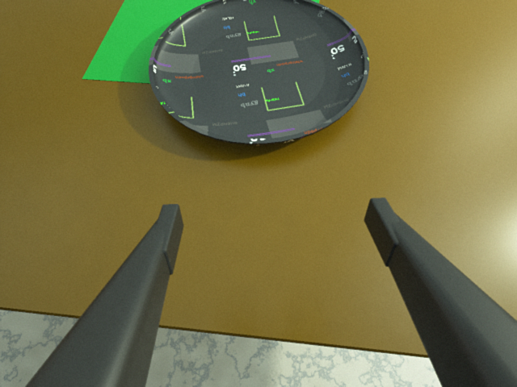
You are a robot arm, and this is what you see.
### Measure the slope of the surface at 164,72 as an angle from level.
25°

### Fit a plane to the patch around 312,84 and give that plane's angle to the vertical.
90°

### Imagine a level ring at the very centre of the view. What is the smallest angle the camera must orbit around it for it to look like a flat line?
63°

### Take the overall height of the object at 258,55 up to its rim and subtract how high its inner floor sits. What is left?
2.0 cm

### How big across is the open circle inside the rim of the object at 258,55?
24.7 cm

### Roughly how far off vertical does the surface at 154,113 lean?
90°

